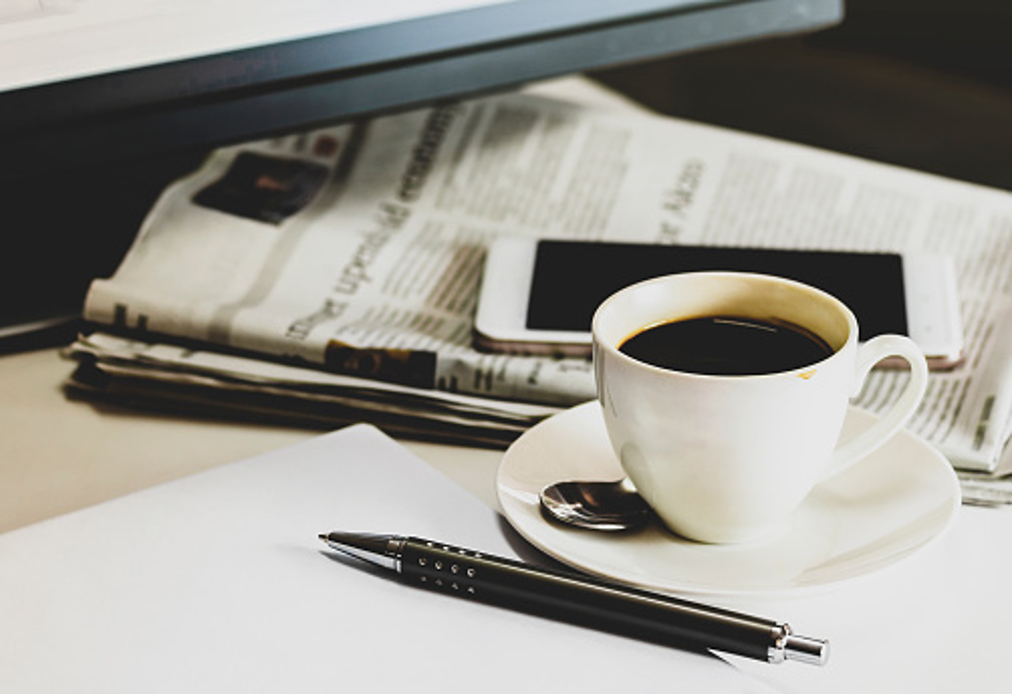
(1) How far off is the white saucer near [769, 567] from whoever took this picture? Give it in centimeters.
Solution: It's roughly 50.1 centimeters from the lens.
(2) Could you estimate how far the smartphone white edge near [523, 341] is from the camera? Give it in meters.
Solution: Roughly 0.629 meters from the viewpoint.
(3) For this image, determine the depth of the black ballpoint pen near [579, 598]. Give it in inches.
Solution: About 18.9 inches.
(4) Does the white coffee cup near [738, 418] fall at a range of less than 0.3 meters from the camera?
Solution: No
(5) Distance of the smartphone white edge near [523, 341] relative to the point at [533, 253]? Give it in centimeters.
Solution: Close to 6.2 centimeters.
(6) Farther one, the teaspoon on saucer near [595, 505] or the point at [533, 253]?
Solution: The more distant is the point at [533, 253].
